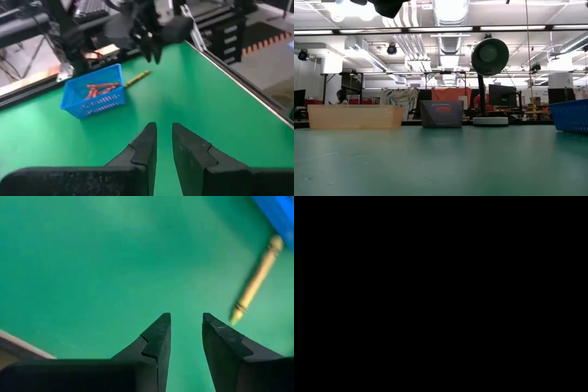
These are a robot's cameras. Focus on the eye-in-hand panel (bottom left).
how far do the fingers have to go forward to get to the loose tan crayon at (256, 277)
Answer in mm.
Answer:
approximately 63mm
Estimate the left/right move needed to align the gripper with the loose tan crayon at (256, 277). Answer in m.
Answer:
right: 0.067m
